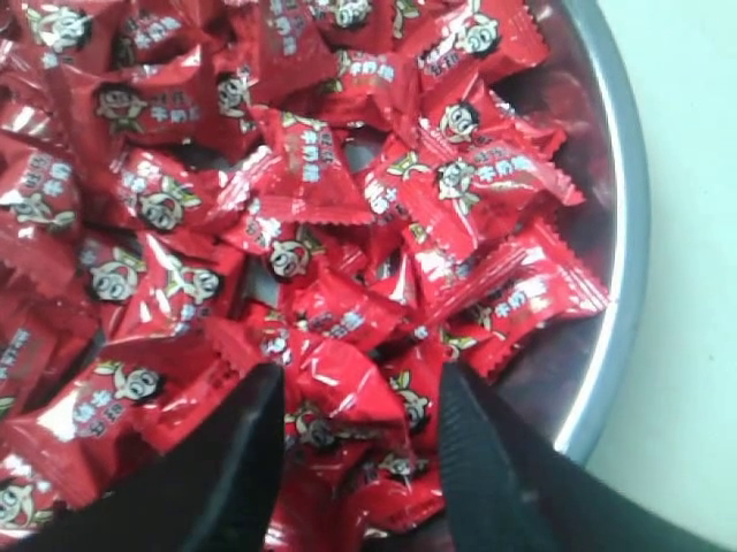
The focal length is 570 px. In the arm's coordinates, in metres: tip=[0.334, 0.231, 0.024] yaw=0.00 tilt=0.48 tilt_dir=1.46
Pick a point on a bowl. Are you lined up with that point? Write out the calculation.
Bowl: pixel (561, 384)
Spot straight below the gripper: (361, 398)
Error right in the picture ≈ 0.049 m
Error up in the picture ≈ 0.003 m
Picture right, in the arm's axes = (cos(yaw), sin(yaw)) = (cos(0.00), sin(0.00)) = (1.000, 0.000)
Picture up, in the arm's axes = (-sin(yaw), cos(yaw)) = (0.000, 1.000)
Move = error right · picture right + error up · picture up = 0.049 · (1.000, 0.000) + 0.003 · (0.000, 1.000) = (0.049, 0.003) m
Goal = tip + move = (0.334, 0.231) + (0.049, 0.003) = (0.383, 0.234) m
Length of the move = √(0.049² + 0.003²) = 0.049 m
Lined up (within 0.02 m)? 0.049 ≥ 0.02, so no
